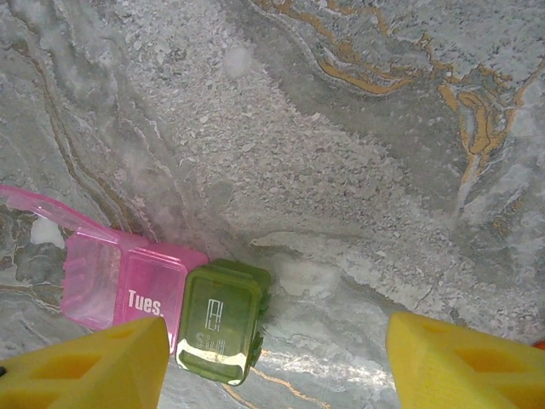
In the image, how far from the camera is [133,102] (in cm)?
14.8

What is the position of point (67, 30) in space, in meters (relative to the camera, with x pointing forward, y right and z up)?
(0.153, -0.096, 0.081)

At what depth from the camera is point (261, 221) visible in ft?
0.453

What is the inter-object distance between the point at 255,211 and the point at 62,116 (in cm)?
10.6

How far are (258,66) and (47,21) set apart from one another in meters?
0.108

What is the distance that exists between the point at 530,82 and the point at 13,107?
0.224 m

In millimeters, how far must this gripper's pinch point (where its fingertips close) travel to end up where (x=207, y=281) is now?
37

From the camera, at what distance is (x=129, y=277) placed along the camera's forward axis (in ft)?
0.426

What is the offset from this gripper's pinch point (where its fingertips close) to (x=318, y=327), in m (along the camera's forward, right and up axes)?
(0.043, 0.017, -0.015)

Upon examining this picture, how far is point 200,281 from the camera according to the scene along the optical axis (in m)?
0.120

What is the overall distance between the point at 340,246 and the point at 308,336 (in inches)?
1.59

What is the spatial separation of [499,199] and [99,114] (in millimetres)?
169

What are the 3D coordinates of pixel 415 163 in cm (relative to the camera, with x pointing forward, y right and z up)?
(12.1, 5.2, 1.5)

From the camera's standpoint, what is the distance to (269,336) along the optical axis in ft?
0.465

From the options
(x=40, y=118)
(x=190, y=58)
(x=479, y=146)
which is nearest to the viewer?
(x=479, y=146)

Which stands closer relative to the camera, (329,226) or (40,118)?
(329,226)

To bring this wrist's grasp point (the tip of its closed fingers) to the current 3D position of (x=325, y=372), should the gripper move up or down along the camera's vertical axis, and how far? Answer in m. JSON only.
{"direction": "down", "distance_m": 0.034}

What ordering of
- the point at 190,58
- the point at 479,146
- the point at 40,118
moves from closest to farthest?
the point at 479,146
the point at 190,58
the point at 40,118

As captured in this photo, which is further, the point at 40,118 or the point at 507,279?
the point at 40,118

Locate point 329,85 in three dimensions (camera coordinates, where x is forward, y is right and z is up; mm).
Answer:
(126, 21, 45)

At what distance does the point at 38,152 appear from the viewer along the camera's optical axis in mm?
164

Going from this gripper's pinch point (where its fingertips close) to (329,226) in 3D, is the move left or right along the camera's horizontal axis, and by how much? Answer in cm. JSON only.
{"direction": "right", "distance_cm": 2.1}

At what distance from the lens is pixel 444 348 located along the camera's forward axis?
0.227 feet

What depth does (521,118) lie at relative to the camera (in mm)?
112

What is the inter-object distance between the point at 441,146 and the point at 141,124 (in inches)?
4.87

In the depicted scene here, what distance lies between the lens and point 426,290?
12.4 centimetres
